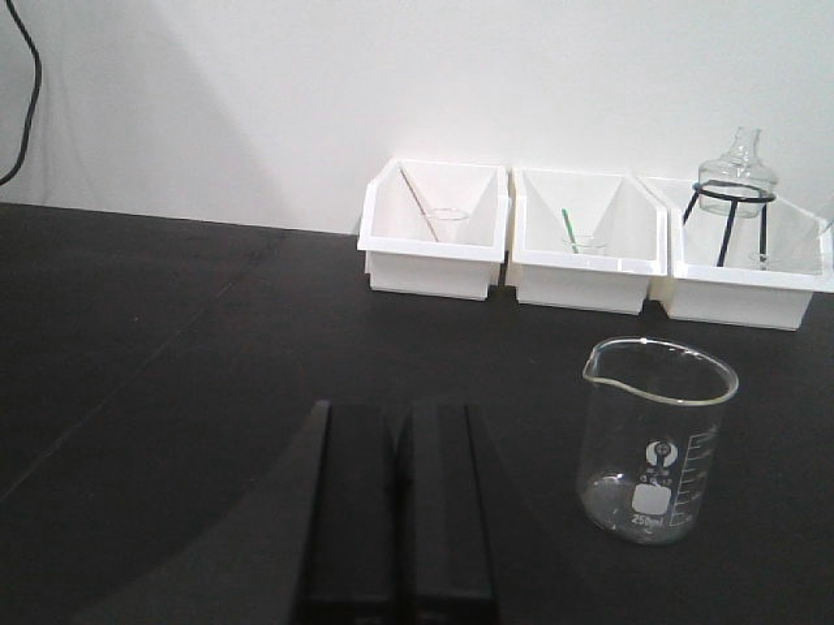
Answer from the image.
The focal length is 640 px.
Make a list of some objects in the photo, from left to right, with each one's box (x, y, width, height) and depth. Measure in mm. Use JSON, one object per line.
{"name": "white plastic bin", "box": [358, 160, 152, 139], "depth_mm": 804}
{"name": "white plastic bin", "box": [507, 168, 160, 146], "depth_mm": 856}
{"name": "clear glass beaker", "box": [577, 337, 162, 207], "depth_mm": 332}
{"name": "white plastic bin", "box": [639, 177, 195, 152], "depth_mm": 666}
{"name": "black ring stand", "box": [683, 181, 92, 86], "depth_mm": 674}
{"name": "clear glass bottle", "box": [698, 126, 80, 91], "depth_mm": 675}

